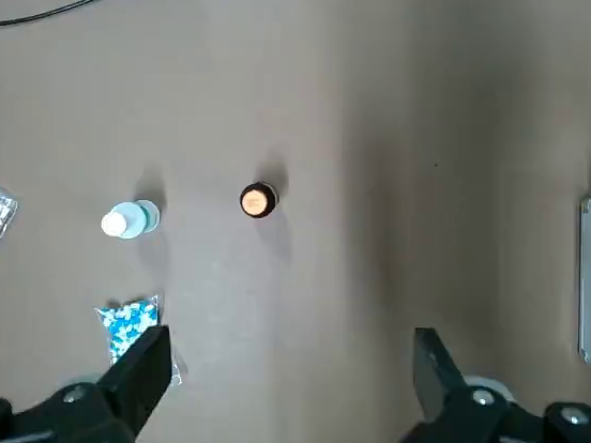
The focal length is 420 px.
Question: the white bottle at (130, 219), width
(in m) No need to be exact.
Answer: Around 0.04 m.

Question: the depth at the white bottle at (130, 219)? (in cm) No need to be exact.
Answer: Around 51 cm.

